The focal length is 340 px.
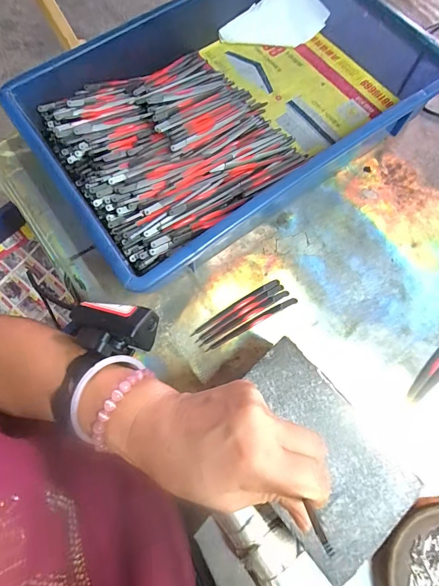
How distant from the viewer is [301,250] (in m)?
0.379

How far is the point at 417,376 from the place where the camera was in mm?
340

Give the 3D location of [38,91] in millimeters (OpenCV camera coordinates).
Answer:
(-211, -234, 385)

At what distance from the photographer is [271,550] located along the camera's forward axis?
0.993 ft

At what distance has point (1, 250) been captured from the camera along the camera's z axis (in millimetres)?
684

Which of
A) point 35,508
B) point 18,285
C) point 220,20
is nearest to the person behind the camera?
point 35,508

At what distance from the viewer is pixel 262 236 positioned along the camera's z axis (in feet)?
1.274

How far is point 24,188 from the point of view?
41.4 centimetres

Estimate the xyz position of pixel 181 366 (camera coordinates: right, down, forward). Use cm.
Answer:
(-3.9, 7.4, 35.0)

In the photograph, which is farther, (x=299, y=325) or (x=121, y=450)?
(x=299, y=325)

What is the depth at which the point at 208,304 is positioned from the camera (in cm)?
36.7

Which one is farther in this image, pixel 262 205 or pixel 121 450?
pixel 262 205

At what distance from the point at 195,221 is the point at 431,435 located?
0.300m

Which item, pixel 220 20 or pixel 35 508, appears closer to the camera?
pixel 35 508

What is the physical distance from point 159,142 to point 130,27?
0.146 m

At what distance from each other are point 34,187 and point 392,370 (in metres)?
0.456

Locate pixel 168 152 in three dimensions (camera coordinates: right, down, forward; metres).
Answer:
(-0.057, -0.156, 0.371)

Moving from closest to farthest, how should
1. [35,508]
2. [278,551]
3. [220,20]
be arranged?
[35,508], [278,551], [220,20]

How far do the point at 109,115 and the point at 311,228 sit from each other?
0.867 feet

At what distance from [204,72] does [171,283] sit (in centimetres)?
27.3

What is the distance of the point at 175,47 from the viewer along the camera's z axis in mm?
438

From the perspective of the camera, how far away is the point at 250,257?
380 mm

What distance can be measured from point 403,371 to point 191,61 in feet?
1.492
